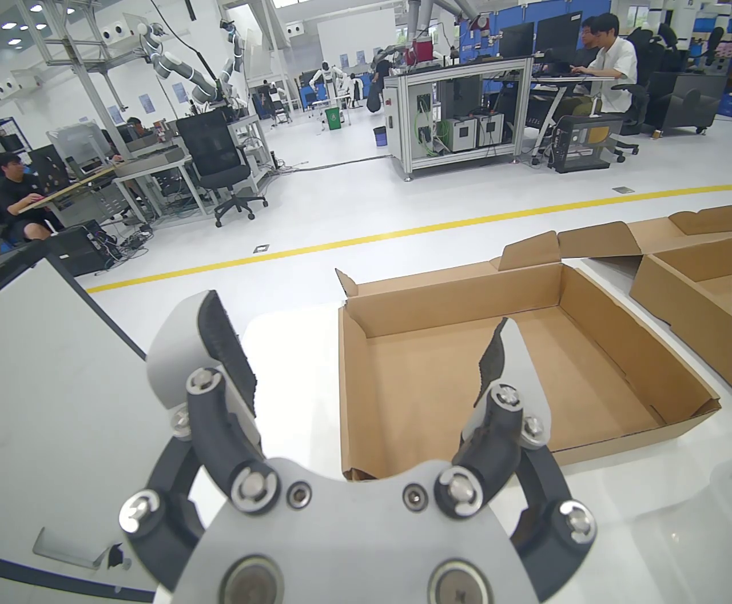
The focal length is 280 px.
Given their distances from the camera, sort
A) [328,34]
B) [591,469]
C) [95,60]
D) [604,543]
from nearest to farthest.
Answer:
[604,543], [591,469], [95,60], [328,34]

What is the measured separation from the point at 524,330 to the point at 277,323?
1.265 feet

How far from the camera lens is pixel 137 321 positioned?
1.846 metres

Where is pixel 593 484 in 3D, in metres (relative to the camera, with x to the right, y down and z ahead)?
(0.210, 0.159, 0.225)

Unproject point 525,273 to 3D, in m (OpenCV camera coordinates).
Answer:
(0.235, -0.046, 0.375)

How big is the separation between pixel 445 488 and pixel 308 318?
0.433 m

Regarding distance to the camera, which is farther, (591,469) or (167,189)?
(167,189)

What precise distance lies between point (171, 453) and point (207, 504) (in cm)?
26.4

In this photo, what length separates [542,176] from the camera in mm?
2480

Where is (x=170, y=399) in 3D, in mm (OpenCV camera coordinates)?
(-61, 30, 87)

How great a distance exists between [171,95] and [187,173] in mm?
1467

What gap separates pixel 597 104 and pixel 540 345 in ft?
11.438

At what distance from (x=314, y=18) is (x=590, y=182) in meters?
5.909

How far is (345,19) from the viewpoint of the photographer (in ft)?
15.782

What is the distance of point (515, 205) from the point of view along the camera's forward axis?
7.116 ft

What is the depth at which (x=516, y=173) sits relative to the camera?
2.623m

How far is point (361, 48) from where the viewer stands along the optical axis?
5110 mm

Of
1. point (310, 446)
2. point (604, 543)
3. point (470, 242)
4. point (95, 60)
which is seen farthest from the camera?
point (95, 60)

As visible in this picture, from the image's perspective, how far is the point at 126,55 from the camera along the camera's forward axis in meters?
3.140

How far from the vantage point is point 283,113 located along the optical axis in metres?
6.141

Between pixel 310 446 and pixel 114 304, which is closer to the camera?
pixel 310 446

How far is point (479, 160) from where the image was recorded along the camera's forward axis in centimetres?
303.7

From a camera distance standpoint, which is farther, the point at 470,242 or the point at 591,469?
the point at 470,242
